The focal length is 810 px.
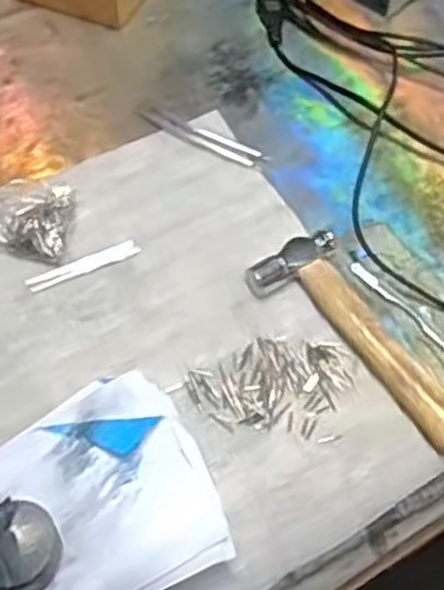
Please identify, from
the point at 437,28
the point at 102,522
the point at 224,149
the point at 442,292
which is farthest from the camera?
the point at 437,28

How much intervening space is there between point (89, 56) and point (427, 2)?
0.28m

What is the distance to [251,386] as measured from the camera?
475 mm

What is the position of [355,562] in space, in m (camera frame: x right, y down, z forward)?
(0.068, 0.134, 0.427)

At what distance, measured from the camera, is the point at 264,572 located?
1.363 ft

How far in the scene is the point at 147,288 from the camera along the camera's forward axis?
1.664ft

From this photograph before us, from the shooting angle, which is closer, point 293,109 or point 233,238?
point 233,238

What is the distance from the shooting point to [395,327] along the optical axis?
0.49 m

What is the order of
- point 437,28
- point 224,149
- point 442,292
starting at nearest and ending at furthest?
point 442,292 → point 224,149 → point 437,28

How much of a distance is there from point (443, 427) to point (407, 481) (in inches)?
1.36

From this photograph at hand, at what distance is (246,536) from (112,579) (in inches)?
2.96

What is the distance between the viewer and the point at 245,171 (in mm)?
552

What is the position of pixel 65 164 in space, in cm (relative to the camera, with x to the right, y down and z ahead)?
(-10.7, -9.0, 55.2)

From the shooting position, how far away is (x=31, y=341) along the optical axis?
1.613 ft

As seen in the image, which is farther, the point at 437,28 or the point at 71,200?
the point at 437,28

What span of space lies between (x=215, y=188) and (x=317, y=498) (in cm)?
21.6

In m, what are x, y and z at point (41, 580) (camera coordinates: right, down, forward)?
(-0.078, 0.122, 0.368)

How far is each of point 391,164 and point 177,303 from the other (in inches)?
7.10

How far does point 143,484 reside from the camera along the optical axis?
0.41 metres

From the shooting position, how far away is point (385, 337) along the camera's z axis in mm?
474

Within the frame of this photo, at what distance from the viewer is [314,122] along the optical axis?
57.4 centimetres

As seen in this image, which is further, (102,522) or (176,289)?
(176,289)
